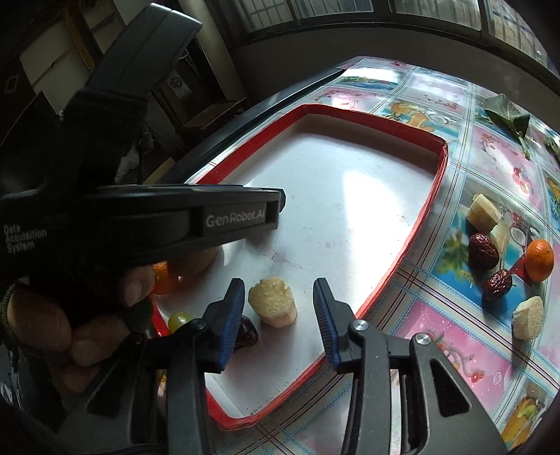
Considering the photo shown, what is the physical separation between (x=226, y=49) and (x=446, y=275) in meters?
2.04

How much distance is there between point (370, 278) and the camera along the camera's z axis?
13.8cm

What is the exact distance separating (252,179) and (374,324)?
0.625ft

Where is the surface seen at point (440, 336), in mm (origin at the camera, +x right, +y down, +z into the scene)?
(109, 70, 99)

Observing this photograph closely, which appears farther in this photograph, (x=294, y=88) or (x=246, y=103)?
(x=246, y=103)

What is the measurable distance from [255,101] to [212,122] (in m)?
0.79

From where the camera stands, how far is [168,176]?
0.31 m

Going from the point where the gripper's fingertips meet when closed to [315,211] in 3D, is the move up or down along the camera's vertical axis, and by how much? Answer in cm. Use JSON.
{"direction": "up", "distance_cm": 5.3}

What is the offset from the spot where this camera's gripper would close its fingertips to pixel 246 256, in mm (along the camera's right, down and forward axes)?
(-27, -15, 49)

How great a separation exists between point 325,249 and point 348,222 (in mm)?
30

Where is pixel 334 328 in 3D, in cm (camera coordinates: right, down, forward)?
(2.3, 4.0, 7.9)

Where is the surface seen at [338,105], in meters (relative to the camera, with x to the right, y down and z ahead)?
(0.099, -0.204, 0.299)

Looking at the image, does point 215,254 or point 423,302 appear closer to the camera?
point 423,302

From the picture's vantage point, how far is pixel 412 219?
0.15 m

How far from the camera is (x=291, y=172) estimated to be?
0.22 meters

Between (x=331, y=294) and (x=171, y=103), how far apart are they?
1661 millimetres

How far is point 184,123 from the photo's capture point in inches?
53.47

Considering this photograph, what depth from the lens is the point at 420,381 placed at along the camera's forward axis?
0.04 metres

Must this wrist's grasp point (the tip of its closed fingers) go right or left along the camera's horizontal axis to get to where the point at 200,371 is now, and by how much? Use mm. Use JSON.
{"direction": "left", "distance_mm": 25}

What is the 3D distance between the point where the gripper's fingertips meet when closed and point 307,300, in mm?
27

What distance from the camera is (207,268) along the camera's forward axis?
0.18m

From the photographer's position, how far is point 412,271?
0.13 metres

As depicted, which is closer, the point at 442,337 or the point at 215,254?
the point at 442,337

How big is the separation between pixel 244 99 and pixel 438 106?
1.31 metres

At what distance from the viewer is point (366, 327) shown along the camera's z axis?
2.93 inches

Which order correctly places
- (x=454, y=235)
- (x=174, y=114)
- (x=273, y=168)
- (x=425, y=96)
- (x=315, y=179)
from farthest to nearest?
1. (x=174, y=114)
2. (x=425, y=96)
3. (x=273, y=168)
4. (x=315, y=179)
5. (x=454, y=235)

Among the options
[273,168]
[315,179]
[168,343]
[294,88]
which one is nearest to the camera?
[168,343]
